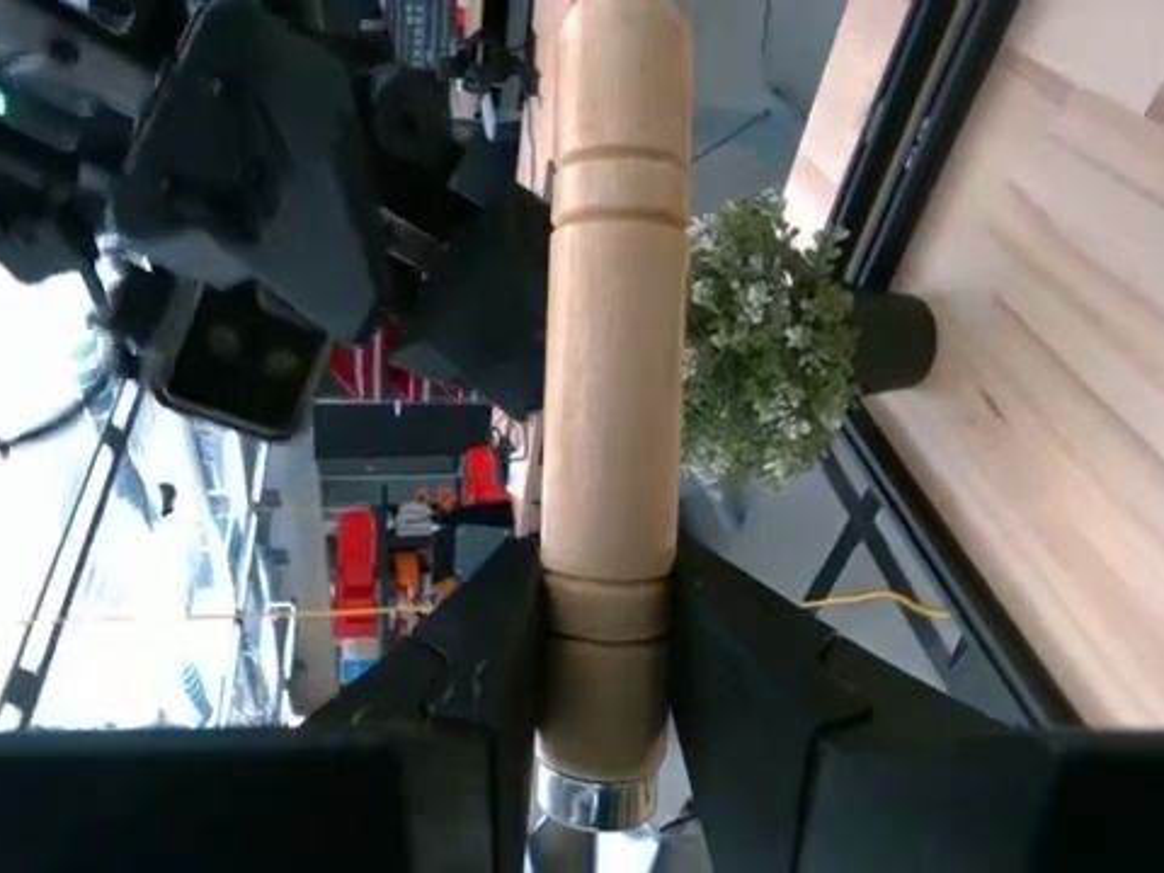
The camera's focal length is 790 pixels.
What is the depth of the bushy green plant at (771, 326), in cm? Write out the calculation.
Real span ≈ 17.9 cm
Opposite edges: (771, 192), (771, 483)
Span in the image = 483 − 192 = 291 px
Distance from the camera = focal length × real span ÷ span in the image = 790 × 17.9 ÷ 291 = 48.6 cm
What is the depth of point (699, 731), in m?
0.084
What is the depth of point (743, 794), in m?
0.073
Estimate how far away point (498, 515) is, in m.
2.669
